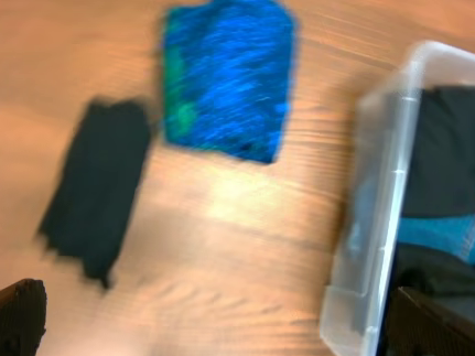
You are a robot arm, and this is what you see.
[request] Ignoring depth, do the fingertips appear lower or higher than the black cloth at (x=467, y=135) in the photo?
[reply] Lower
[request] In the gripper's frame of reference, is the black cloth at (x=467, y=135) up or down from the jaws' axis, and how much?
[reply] Down: 0.069 metres
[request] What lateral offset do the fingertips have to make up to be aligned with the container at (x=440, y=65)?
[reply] Right: 0.260 metres
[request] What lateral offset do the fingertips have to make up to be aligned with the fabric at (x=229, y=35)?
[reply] Right: 0.017 metres
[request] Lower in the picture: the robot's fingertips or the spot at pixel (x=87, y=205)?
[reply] The robot's fingertips
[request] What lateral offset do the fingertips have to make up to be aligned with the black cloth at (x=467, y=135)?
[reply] Right: 0.293 metres
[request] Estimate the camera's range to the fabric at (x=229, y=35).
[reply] 0.426 metres
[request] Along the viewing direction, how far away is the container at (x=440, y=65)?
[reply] 0.409 metres
